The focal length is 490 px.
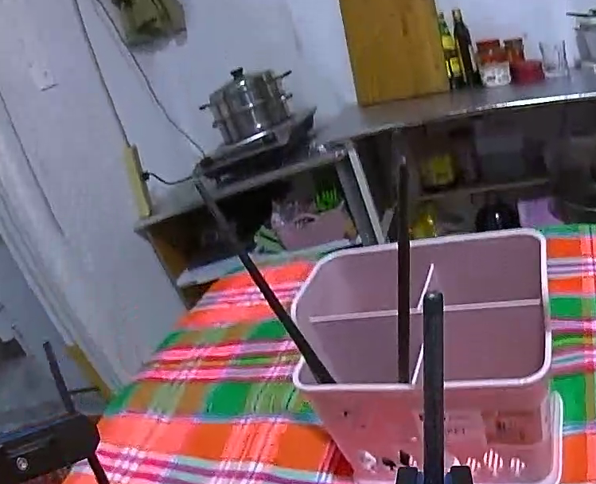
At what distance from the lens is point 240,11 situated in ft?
5.533

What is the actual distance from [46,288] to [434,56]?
1.405 m

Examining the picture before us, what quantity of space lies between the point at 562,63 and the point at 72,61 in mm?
1546

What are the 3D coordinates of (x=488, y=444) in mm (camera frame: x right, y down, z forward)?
(106, 113, 244)

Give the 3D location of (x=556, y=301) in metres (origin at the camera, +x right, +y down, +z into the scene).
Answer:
(0.233, 0.048, 0.399)

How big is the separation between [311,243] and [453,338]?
1208 millimetres

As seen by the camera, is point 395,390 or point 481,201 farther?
point 481,201

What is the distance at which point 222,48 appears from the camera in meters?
1.765

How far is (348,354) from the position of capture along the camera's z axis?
30.2 centimetres

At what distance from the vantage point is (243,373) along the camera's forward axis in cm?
49.6

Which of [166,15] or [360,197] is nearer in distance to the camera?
[360,197]

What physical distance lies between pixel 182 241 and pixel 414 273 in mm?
1500

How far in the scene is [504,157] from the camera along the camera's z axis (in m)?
1.497

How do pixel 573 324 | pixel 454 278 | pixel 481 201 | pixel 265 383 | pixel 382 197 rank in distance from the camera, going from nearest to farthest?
1. pixel 454 278
2. pixel 573 324
3. pixel 265 383
4. pixel 382 197
5. pixel 481 201

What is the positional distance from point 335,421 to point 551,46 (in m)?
1.532

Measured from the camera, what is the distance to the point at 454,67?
4.926 ft

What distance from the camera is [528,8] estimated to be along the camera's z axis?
1.378 metres

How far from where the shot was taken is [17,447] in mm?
161

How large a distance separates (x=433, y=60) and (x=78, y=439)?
1562mm

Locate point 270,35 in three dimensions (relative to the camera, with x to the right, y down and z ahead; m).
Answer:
(-0.138, -0.762, 1.700)

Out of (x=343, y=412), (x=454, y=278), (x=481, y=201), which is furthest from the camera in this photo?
(x=481, y=201)

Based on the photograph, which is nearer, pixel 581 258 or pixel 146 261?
pixel 581 258

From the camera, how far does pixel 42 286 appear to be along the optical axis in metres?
1.406
